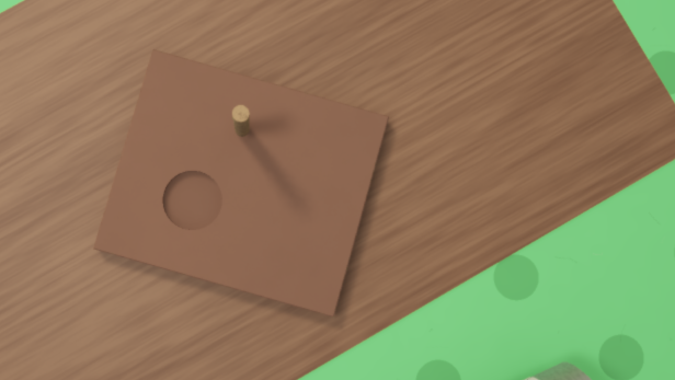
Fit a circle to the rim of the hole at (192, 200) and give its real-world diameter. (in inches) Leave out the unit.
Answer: 1.0
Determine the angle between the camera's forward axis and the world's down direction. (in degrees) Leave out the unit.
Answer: 7
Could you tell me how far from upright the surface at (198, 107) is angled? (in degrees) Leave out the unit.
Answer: 90
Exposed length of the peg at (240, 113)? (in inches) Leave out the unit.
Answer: 1.8
